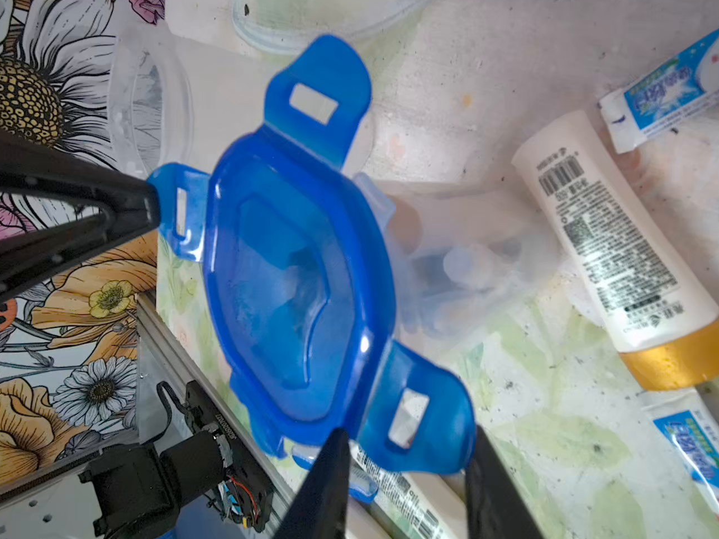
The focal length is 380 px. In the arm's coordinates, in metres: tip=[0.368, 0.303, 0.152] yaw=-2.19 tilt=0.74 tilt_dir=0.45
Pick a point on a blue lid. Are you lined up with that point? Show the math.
Blue lid: at (281, 232)
Going straight down, the gripper lands at: (406, 441)
Gap right in the image ≈ -0.044 m
Gap up in the image ≈ 0.046 m
Image right, in the arm's axes = (cos(yaw), sin(yaw)) = (cos(-2.19), sin(-2.19)) = (-0.580, -0.814)
Image up, in the arm's axes = (-sin(yaw), cos(yaw)) = (0.814, -0.580)
Move = gap right * image right + gap up * image up = -0.044 * (-0.580, -0.814) + 0.046 * (0.814, -0.580) = (0.063, 0.009) m
New position = tip + move = (0.368, 0.303) + (0.063, 0.009) = (0.431, 0.312) m
Distance to move = sqrt(0.063^2 + 0.009^2) = 0.064 m
Lined up (within 0.02 m)? 0.064 >= 0.02, so no
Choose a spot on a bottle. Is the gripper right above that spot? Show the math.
Bottle: at (665, 322)
Going straight down, the gripper lands at: (406, 441)
Gap right in the image ≈ 0.044 m
Gap up in the image ≈ 0.007 m
Image right, in the arm's axes = (cos(yaw), sin(yaw)) = (cos(-2.19), sin(-2.19)) = (-0.580, -0.814)
Image up, in the arm's axes = (-sin(yaw), cos(yaw)) = (0.814, -0.580)
Move = gap right * image right + gap up * image up = 0.044 * (-0.580, -0.814) + 0.007 * (0.814, -0.580) = (-0.020, -0.040) m
New position = tip + move = (0.368, 0.303) + (-0.020, -0.040) = (0.348, 0.263) m
Distance to move = sqrt((-0.020)^2 + (-0.040)^2) = 0.045 m
Lined up (within 0.02 m)? 0.045 >= 0.02, so no
